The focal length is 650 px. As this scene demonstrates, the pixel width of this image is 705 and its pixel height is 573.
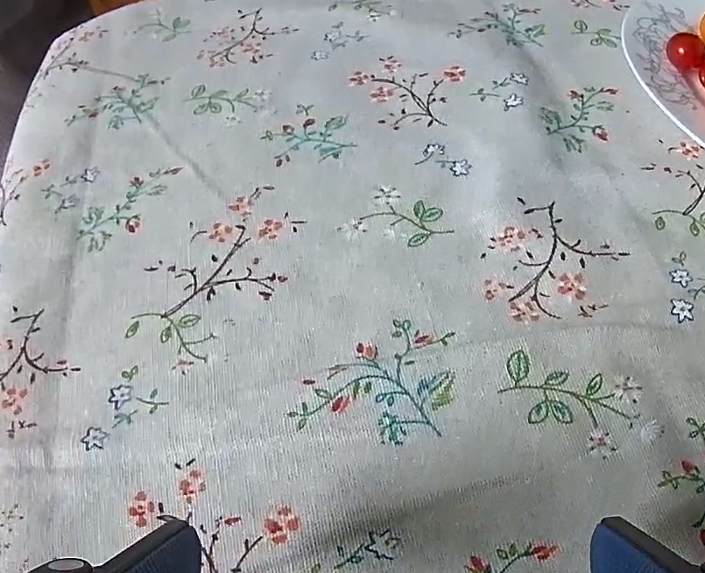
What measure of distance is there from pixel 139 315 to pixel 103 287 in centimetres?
2.4

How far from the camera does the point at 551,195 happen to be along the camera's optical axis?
0.806ft

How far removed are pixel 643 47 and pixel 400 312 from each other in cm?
18.7

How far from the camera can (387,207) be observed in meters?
0.252

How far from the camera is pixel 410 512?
0.177 meters

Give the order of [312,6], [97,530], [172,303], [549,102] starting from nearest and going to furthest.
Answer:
[97,530], [172,303], [549,102], [312,6]

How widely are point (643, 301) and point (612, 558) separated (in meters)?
0.119

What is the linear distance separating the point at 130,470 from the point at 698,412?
0.183m

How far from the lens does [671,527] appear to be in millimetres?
162

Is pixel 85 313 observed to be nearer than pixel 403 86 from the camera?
Yes

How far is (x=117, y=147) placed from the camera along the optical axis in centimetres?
29.9

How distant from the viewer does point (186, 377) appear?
21.5cm

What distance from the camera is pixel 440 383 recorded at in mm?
201

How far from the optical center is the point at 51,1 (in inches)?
18.82

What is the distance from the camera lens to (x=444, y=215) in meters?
0.247

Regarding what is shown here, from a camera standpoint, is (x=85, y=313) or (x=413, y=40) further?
(x=413, y=40)

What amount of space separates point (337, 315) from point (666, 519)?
0.126m

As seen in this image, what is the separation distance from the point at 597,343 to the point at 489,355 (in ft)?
0.120

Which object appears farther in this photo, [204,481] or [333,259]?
[333,259]

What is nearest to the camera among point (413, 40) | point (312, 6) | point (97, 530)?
point (97, 530)

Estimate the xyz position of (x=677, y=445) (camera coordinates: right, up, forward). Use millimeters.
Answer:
(99, -47, 177)

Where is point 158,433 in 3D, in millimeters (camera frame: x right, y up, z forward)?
(-63, -46, 202)

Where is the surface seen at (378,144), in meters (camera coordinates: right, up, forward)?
(0.011, 0.061, 0.275)
